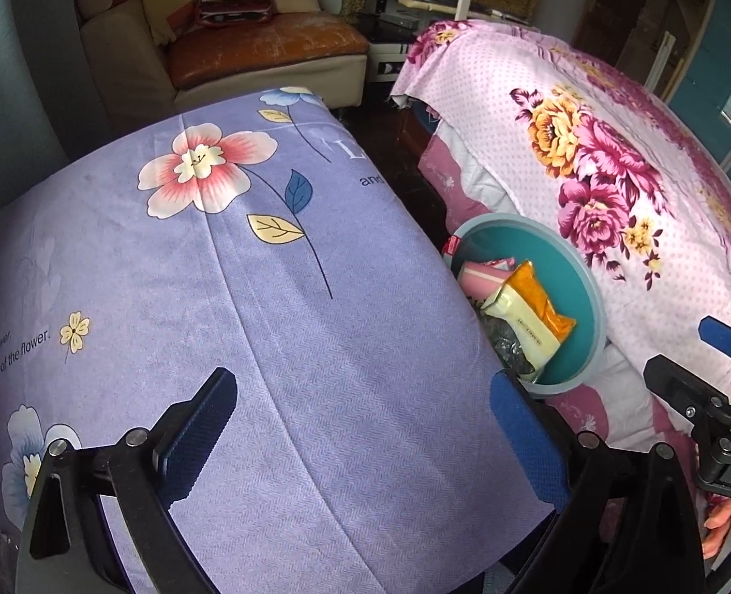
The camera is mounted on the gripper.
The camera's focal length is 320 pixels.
pixel (610,395) z distance from camera: 41.6 cm.
pixel (610,395) distance from pixel (428,270): 45.2 cm.
d_depth(pixel (442,278), pixel (184,332)): 4.5 cm.
distance from pixel (179,165) to pixel (264,93): 18.0 cm.
farther item, pixel (179,165) vs pixel (251,411): Pixel (179,165).
pixel (428,270) camera depth: 25.8 cm.
